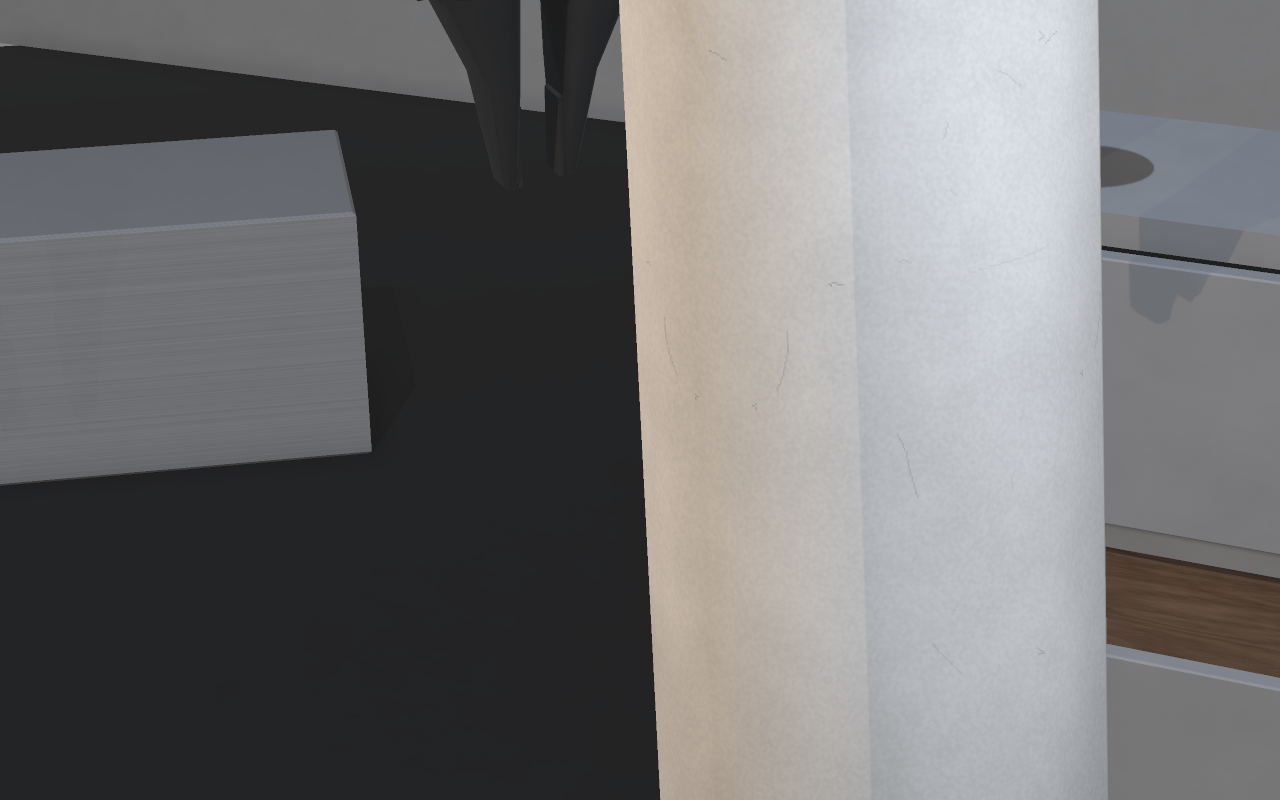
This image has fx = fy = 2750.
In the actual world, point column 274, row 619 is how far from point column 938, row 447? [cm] 242.5 cm
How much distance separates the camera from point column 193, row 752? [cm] 255.7 cm
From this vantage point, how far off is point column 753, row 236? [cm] 41.5 cm
